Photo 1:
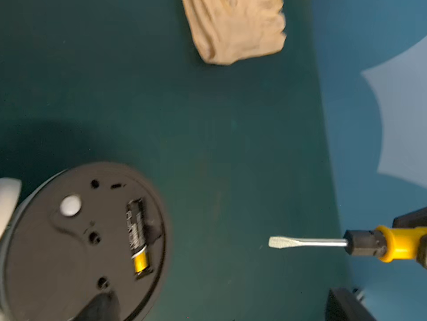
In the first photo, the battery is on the left.
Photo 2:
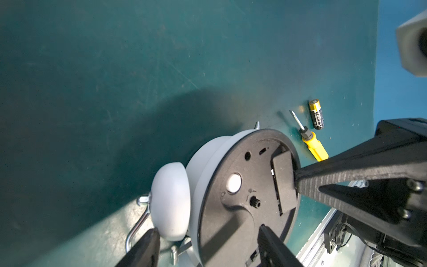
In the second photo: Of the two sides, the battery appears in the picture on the right.
